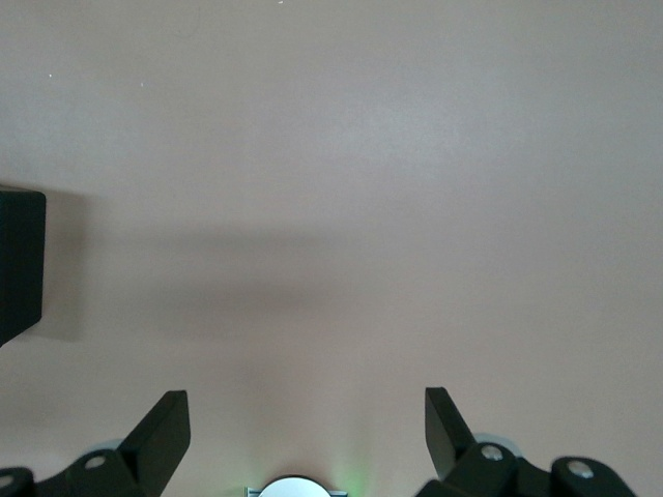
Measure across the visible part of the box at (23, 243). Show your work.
Real size ≈ 22.0 cm
Edge pixels: (23, 189), (23, 331)
Size in the image = 331 - 189 = 142 px
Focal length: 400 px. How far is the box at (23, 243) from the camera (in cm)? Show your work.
Distance = focal length * real size / size in the image = 400 * 22.0 / 142 = 62.0 cm
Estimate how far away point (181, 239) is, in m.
0.65
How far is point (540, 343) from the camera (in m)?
0.67
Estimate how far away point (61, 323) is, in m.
0.68
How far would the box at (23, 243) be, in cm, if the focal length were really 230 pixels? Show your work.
Distance = focal length * real size / size in the image = 230 * 22.0 / 142 = 35.6 cm
